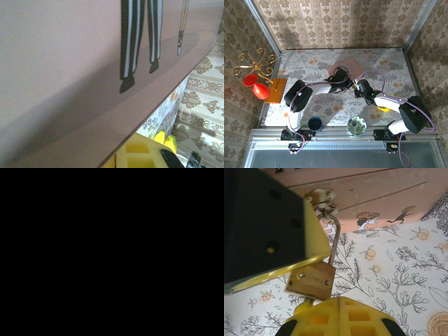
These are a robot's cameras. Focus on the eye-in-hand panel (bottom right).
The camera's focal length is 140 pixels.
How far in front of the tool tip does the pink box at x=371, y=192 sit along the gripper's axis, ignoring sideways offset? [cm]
4.9 cm
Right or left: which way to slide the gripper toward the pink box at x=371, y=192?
Right
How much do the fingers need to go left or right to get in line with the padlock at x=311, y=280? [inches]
Left 0.7 in
